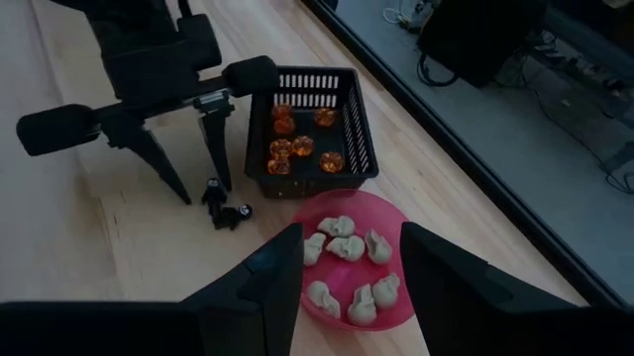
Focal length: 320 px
Prompt: Scanning the image from left to right, would you reach the black trinkets near (227, 214) before or after the gripper?
Response: Before

Prompt: If the gripper must move toward the black trinkets near (227, 214), should it shift left or right in this view?
Response: Left

